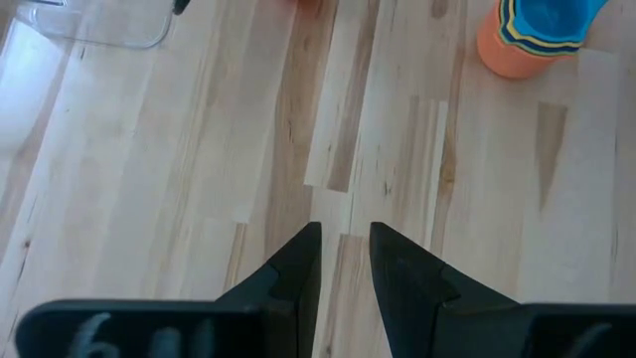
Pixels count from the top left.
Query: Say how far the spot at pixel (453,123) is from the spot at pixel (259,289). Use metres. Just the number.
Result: 0.317
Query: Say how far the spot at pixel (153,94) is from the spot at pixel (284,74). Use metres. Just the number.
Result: 0.137
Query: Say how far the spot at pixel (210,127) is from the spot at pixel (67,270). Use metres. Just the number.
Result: 0.191
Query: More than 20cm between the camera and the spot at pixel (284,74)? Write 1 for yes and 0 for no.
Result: 1
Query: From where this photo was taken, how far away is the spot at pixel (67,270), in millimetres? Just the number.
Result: 301
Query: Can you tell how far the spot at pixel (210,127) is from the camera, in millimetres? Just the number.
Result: 325
